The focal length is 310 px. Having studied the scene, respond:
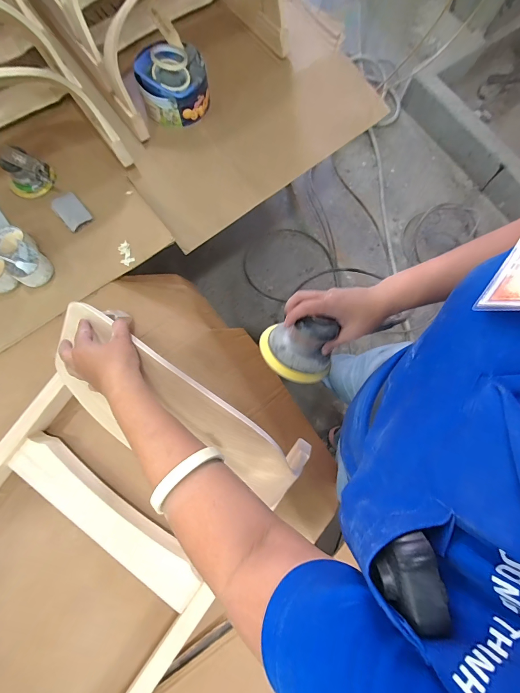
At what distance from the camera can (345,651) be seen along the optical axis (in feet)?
0.580

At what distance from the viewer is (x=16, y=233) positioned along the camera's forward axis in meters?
0.760

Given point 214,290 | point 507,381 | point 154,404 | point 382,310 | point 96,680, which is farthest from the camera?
point 214,290

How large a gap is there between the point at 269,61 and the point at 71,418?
1140 mm

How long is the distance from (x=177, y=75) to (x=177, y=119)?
92mm

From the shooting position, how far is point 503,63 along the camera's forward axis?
5.043ft

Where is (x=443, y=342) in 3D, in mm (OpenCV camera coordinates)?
(154, -3, 257)

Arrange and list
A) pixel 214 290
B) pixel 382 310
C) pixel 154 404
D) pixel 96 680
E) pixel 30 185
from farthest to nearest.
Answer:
pixel 214 290 → pixel 30 185 → pixel 96 680 → pixel 382 310 → pixel 154 404

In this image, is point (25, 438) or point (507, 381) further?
point (25, 438)

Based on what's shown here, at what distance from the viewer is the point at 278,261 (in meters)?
1.438

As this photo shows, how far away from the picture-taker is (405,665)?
6.11 inches

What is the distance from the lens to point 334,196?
1465 mm

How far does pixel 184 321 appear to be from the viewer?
728mm

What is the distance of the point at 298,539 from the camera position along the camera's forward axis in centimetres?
27.8

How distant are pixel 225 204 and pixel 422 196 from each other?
1.123m

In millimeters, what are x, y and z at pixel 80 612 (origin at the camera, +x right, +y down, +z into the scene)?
(-344, 511, 589)

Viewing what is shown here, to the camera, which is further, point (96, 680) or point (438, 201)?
point (438, 201)

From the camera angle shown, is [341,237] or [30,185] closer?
[30,185]

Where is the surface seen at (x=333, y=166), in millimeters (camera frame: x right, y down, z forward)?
(357, -875, 1488)

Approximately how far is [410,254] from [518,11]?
1.214 metres

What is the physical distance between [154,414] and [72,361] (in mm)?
150

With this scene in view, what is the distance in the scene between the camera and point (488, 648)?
13.7cm

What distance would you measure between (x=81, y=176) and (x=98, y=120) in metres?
0.151
